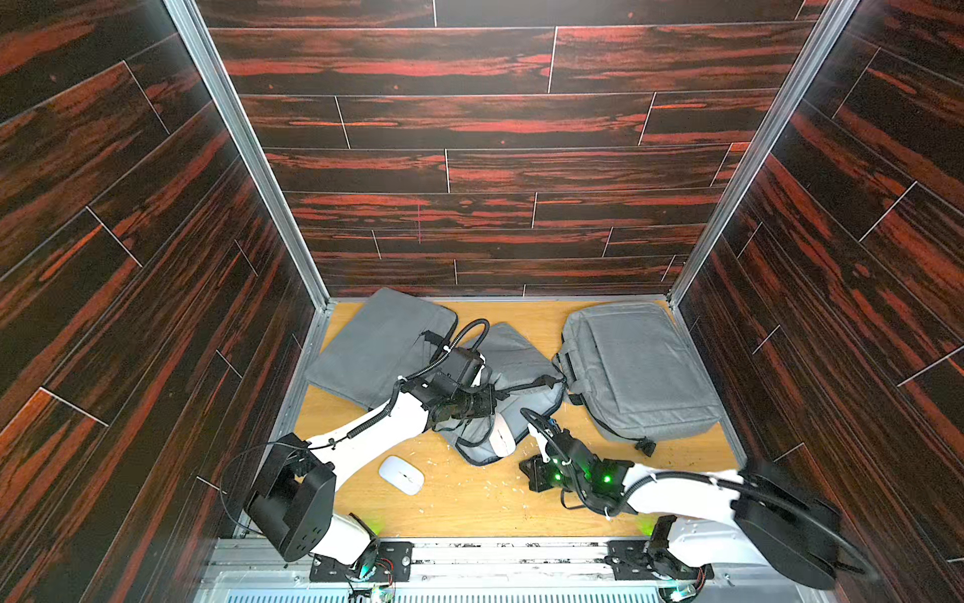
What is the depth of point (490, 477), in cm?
85.8
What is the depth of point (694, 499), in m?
0.50
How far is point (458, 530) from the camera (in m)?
0.79
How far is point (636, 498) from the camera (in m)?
0.58
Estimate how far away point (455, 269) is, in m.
1.15
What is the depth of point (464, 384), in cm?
67.0
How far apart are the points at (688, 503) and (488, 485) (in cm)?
44.8
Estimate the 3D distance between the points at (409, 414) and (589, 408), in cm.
53.8
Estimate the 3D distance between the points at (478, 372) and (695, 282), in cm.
85.7
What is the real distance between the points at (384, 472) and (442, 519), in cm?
17.2
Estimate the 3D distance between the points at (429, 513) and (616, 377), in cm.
56.1
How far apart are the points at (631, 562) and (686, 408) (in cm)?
37.4
